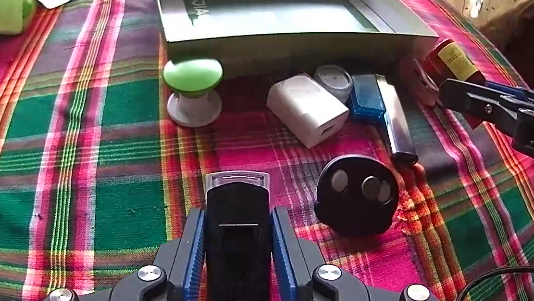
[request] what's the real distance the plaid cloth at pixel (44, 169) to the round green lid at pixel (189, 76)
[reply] 0.102 metres
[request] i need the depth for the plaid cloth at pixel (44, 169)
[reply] 0.149 metres
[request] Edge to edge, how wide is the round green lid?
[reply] 0.032 metres
